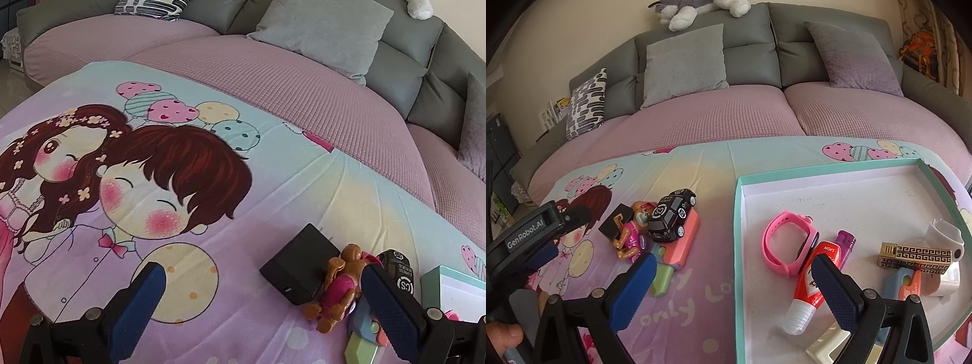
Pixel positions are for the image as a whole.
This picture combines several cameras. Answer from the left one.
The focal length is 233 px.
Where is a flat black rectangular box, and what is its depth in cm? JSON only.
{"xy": [301, 267], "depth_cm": 15.6}
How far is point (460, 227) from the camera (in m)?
0.37
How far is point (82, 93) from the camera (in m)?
0.23
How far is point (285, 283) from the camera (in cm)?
15.8
